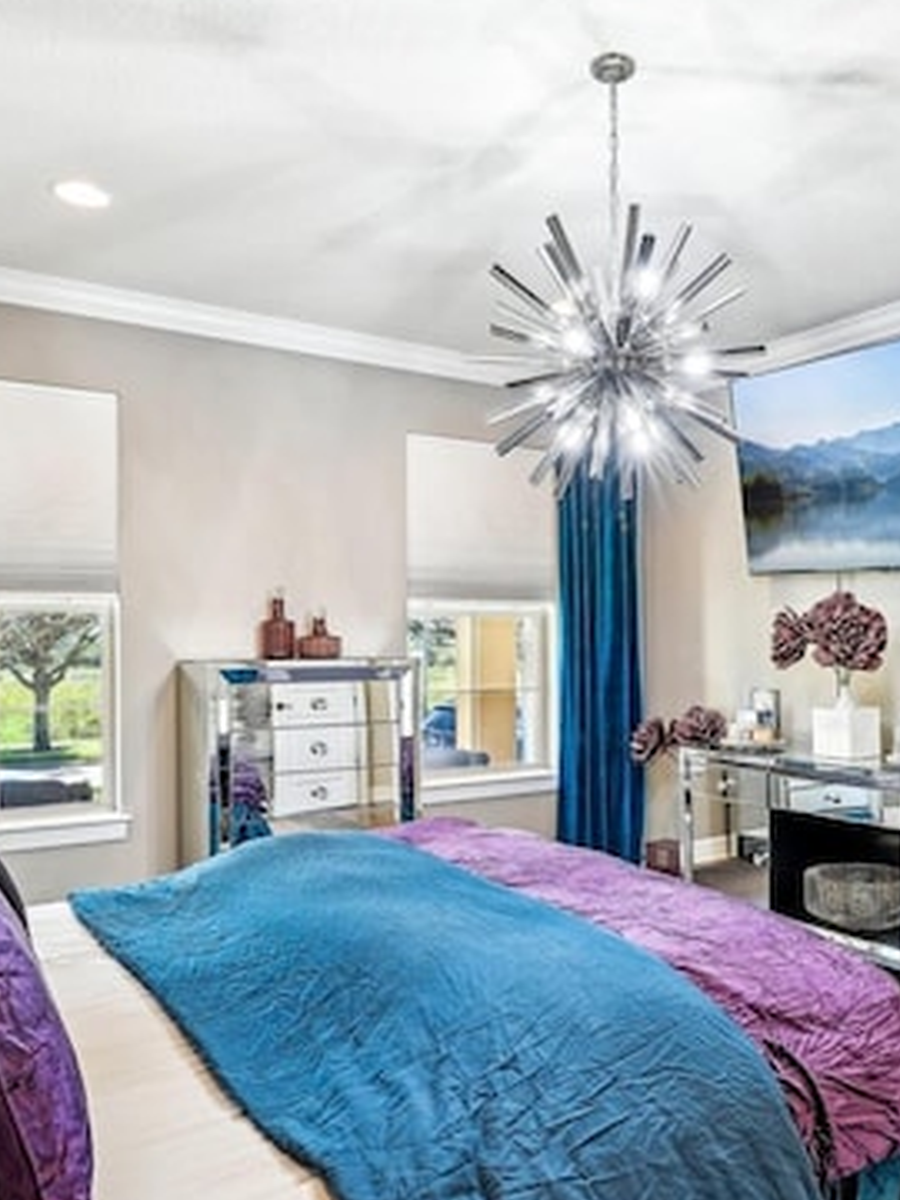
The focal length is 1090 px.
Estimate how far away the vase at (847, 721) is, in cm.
433.2
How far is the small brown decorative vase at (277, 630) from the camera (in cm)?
449.6
